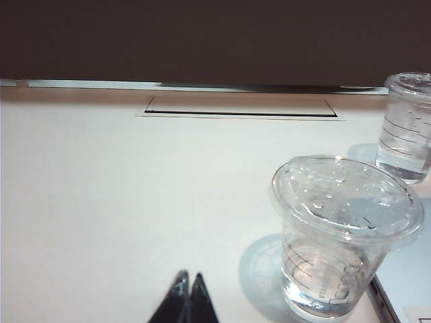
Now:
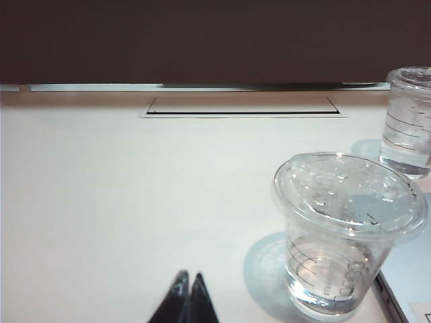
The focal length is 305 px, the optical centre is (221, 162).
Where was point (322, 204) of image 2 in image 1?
[320, 207]
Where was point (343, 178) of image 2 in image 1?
[340, 182]
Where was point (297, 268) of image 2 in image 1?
[294, 270]
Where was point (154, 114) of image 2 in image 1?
[152, 112]
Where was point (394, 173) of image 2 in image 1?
[391, 178]
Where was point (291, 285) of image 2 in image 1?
[286, 287]
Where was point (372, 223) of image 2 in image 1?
[369, 227]
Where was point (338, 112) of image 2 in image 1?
[336, 115]
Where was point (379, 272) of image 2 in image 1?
[374, 276]
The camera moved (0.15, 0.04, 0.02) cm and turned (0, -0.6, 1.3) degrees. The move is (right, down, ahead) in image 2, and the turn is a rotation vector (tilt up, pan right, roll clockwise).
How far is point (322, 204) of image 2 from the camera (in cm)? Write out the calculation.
Match in image 1: (320, 207)
Lens distortion: small
Corrected for the turn = (320, 207) rotated by (0, 0.6, -1.3) degrees = (325, 205)
Shift in x = 325 - 322 = 3 px, too small to triangulate
Depth ≈ 18.6 cm
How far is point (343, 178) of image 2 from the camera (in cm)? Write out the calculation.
Match in image 1: (340, 182)
Lens distortion: small
Corrected for the turn = (340, 182) rotated by (0, 0.6, -1.3) degrees = (344, 179)
Shift in x = 344 - 343 = 1 px, too small to triangulate
Depth ≈ 20.5 cm
